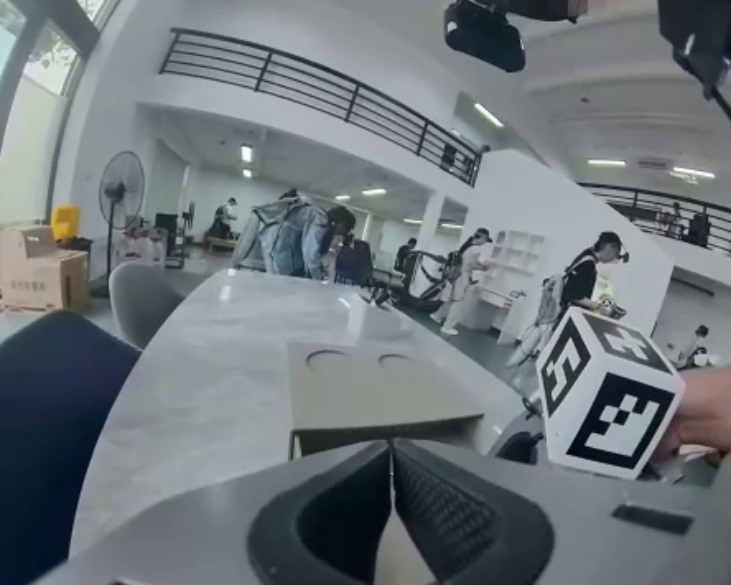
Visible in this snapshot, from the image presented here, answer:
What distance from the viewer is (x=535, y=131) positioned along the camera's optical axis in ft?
16.240

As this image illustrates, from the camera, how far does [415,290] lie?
427.2 cm

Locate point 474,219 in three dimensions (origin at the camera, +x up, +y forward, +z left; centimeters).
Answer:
(146.6, 457.9, -214.3)

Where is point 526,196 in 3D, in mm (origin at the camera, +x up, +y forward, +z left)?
(1677, 3633, -2690)

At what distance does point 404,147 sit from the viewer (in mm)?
4115

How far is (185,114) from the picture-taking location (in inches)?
113.21

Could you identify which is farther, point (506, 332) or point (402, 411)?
point (506, 332)

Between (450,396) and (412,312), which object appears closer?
(450,396)

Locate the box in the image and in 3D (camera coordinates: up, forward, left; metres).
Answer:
(372, 391), at (-0.119, 0.284, -0.008)

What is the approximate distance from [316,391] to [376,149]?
4353 mm

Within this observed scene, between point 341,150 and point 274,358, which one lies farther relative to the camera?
point 341,150

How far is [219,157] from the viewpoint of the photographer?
5.324m

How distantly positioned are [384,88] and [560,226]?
369.9cm

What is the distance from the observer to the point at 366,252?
3.171 m

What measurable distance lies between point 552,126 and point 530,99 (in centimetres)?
102.1

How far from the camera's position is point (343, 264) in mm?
3590

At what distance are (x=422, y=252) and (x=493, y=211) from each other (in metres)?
1.623

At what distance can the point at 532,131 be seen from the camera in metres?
4.925
